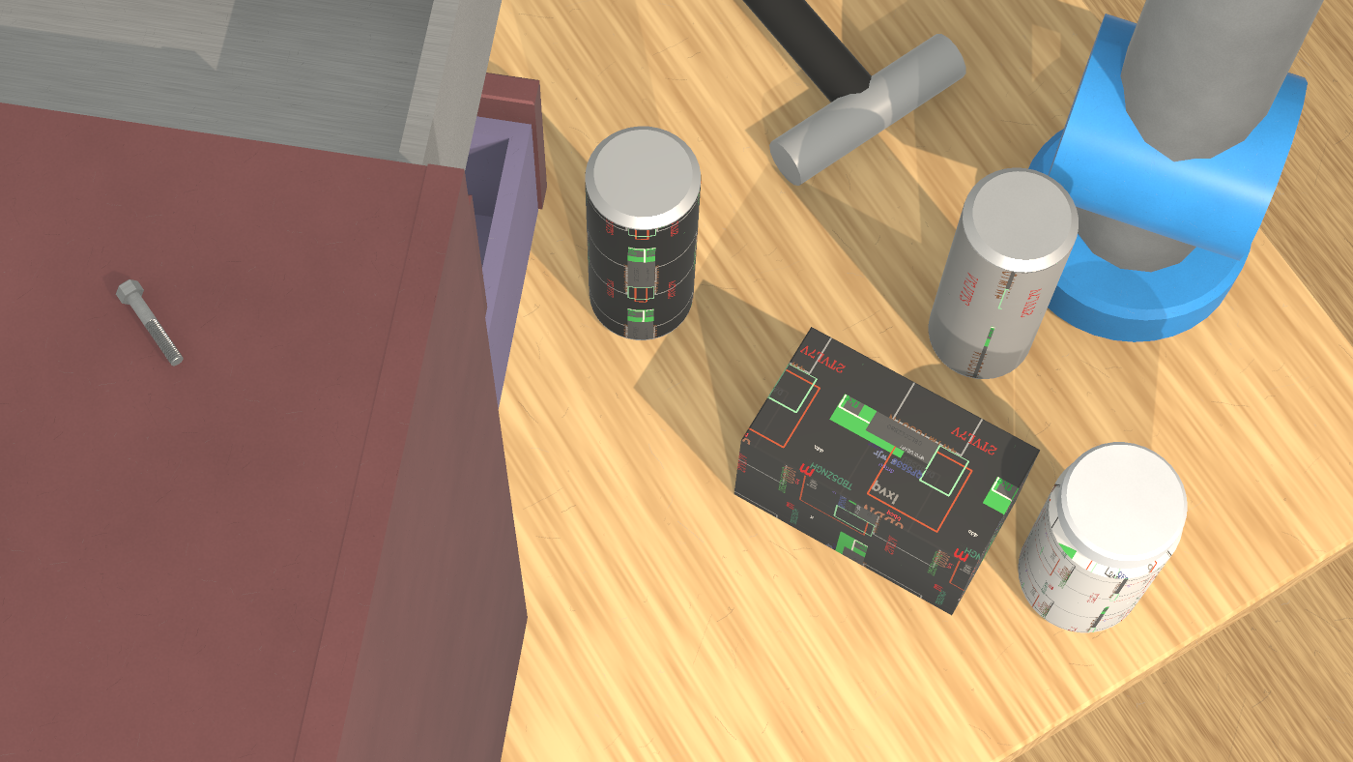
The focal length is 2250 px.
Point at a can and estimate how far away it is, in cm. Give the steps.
Position in the image: (642, 231)
Endpoints: (587, 233), (697, 233)
Apparent size = 697 - 587 = 110 px
Actual size: about 5.1 cm
Distance from the camera = focal length * actual size / apparent size = 2250 * 5.1 / 110 = 104.3 cm
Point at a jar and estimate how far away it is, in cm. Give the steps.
Position in the image: (1102, 537)
Endpoints: (1043, 506), (1162, 568)
Apparent size = sqrt((1162 - 1043)^2 + (568 - 506)^2) = 134 px
Actual size: about 5.9 cm
Distance from the camera = focal length * actual size / apparent size = 2250 * 5.9 / 134 = 99.1 cm
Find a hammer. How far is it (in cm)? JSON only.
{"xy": [848, 87], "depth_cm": 117.0}
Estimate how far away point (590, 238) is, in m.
1.062
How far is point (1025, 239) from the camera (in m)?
1.016
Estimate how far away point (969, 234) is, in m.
1.019
